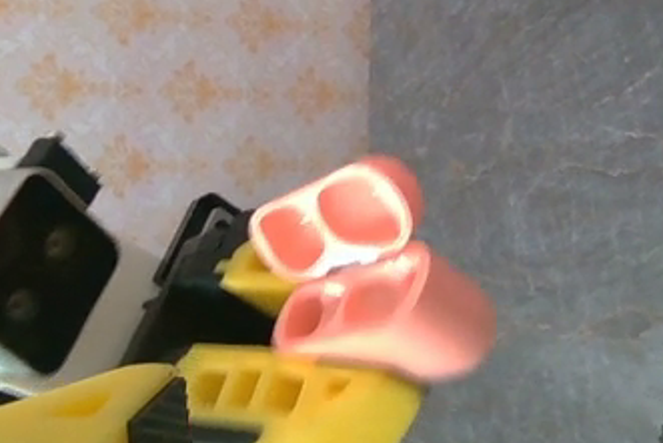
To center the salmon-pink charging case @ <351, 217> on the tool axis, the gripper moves 1.8 centimeters left and 3.2 centimeters down.
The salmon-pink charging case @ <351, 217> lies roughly 9.4 centimeters from the fingertips.
